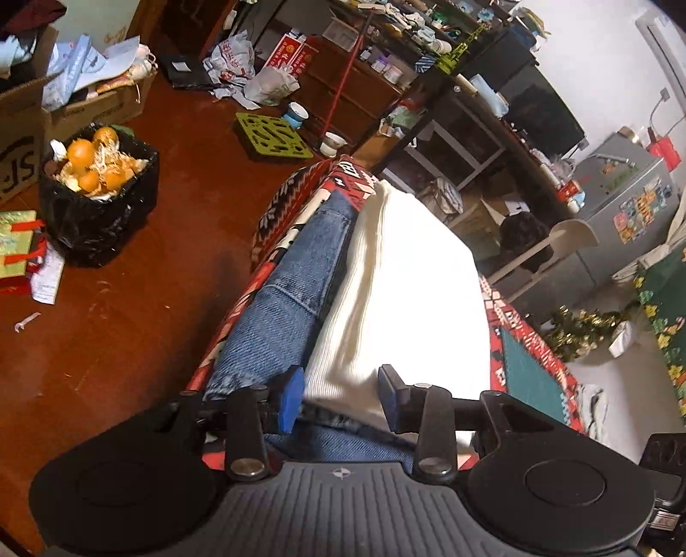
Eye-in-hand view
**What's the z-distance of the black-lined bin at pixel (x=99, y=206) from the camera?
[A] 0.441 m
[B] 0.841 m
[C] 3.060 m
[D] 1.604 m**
[A]

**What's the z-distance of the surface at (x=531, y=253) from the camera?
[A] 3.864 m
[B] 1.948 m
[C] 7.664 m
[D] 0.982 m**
[D]

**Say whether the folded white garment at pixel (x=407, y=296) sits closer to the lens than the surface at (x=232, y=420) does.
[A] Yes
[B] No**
[B]

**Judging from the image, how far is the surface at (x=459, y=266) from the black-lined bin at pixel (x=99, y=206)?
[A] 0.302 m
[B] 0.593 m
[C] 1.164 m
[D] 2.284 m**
[B]

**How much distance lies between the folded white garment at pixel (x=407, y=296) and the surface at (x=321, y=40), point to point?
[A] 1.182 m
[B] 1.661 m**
[B]

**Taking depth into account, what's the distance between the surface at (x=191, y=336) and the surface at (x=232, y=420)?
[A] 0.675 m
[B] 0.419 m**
[A]

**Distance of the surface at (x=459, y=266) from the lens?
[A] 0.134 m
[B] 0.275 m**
[B]

